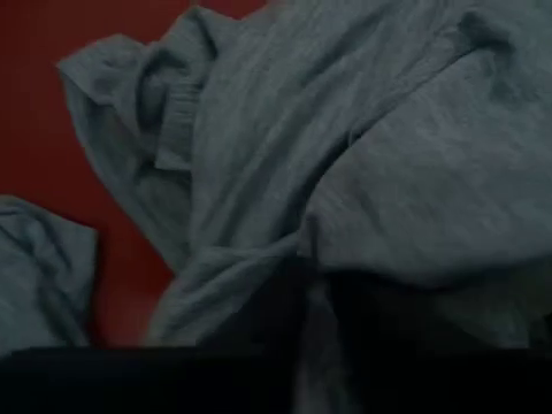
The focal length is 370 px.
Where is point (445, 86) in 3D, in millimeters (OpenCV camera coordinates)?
(47, -34, 102)

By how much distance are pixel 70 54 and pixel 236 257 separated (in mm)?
124

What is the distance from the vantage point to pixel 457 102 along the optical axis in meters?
0.100

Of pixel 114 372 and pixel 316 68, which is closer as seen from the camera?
pixel 114 372

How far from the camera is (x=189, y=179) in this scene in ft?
0.459

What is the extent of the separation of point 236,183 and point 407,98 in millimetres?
57

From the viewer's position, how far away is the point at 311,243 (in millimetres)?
101

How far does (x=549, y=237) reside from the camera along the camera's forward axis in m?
0.091

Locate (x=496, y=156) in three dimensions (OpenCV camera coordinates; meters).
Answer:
(0.057, -0.013, 0.094)

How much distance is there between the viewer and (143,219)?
0.476ft

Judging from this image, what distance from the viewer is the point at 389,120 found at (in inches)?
4.05

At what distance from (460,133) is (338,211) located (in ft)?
0.126

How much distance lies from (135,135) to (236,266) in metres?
0.072

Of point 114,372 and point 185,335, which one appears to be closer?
point 114,372

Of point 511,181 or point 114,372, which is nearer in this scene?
point 114,372

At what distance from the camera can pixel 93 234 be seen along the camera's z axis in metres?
0.155

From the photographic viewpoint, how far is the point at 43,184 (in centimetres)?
16.3

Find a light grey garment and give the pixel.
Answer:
[403,150]
